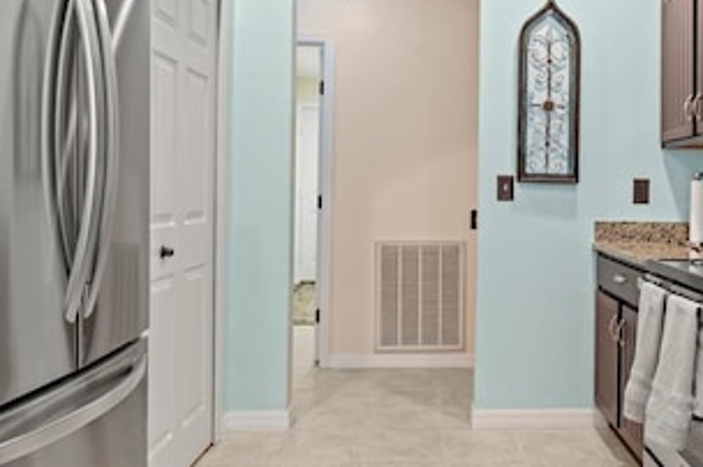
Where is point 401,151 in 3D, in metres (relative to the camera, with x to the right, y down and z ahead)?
(0.35, -0.55, 5.24)

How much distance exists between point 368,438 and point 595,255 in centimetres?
137

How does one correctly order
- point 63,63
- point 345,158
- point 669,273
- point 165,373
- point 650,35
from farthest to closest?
1. point 345,158
2. point 650,35
3. point 165,373
4. point 669,273
5. point 63,63

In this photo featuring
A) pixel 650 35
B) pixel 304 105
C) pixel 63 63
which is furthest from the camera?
pixel 304 105

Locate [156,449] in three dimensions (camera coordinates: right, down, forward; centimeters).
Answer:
(-67, 76, 294)

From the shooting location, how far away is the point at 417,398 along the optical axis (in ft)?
14.1

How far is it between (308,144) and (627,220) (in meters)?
5.54

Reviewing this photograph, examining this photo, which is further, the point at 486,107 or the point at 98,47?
the point at 486,107

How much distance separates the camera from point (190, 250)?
3.32m

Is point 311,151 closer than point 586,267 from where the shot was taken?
No

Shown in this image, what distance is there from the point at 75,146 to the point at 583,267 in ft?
8.60

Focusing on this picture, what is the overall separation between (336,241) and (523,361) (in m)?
1.89

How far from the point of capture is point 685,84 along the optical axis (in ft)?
10.6

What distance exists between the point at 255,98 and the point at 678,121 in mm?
1970

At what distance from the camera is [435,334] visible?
5221mm

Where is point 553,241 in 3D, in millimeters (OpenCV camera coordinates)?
(994, 40, 3699)

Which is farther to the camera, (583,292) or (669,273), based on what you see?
(583,292)

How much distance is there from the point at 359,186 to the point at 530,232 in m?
1.78

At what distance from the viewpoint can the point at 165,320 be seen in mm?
3030

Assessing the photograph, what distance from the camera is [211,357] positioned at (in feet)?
11.8

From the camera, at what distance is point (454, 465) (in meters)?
3.22

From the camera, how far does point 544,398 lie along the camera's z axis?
12.2 ft

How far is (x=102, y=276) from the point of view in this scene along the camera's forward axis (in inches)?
73.4
